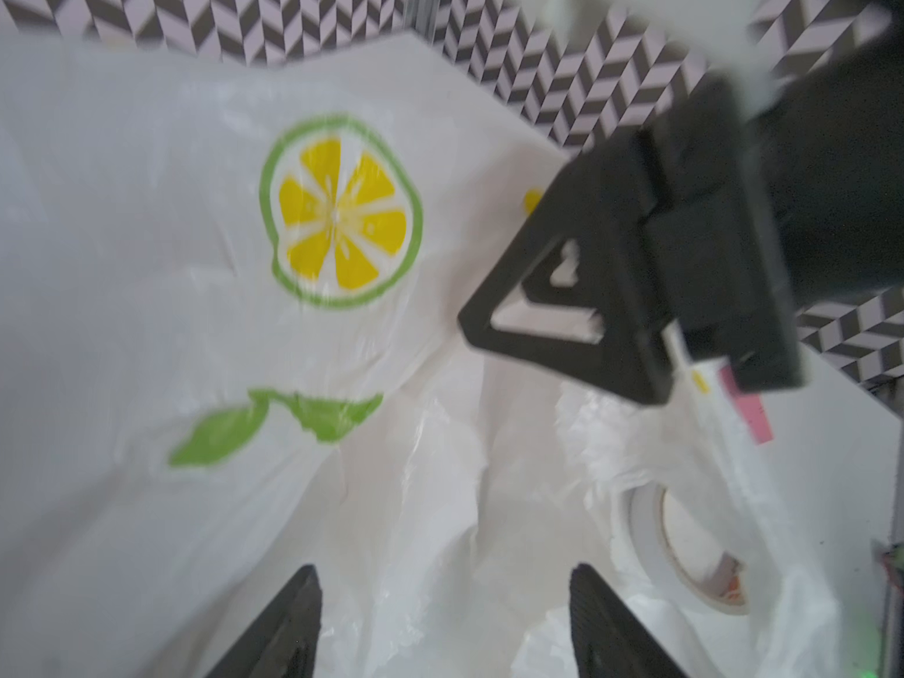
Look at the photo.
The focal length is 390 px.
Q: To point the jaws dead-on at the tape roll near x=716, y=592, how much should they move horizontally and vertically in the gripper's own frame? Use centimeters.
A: Shift 19.0 cm to the right and 15.7 cm down.
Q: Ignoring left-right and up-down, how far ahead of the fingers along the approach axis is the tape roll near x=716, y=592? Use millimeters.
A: The tape roll near x=716, y=592: 101 mm.
